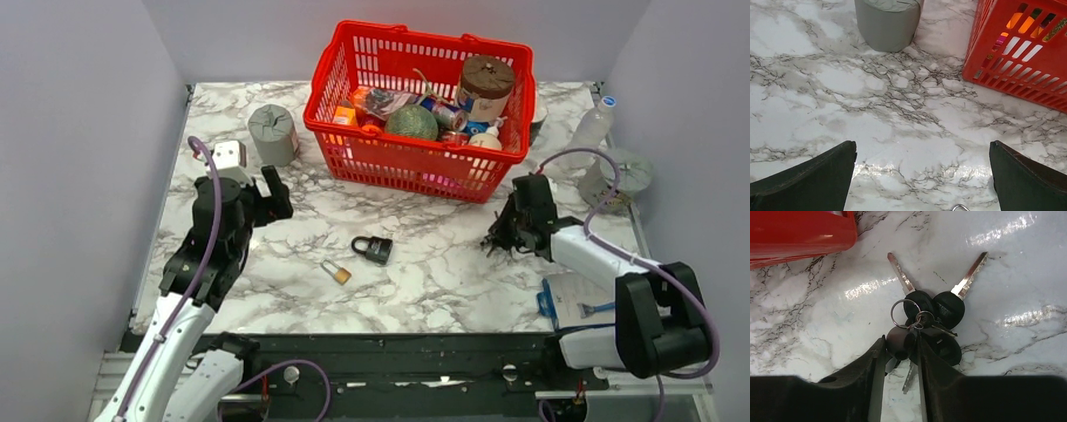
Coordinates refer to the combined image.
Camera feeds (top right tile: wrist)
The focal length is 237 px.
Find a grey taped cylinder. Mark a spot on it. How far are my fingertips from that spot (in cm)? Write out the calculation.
Where the fingertips would meet: pixel (922, 145), depth ≈ 14.9 cm
Grey taped cylinder: pixel (888, 7), depth ≈ 31.7 cm
Ahead = object depth − fingertip depth = 31.7 − 14.9 = 16.8 cm
Right of the fingertips ≈ -5.2 cm
Down from the fingertips ≈ -16.5 cm
Total distance = √(ahead² + right² + down²) = √(16.8² + (-5.2)² + (-16.5)²) = 24.1 cm
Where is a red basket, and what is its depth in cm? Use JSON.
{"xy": [1026, 71], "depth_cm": 35.1}
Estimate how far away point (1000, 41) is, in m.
0.302
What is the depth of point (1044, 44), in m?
0.284
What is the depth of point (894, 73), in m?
0.409
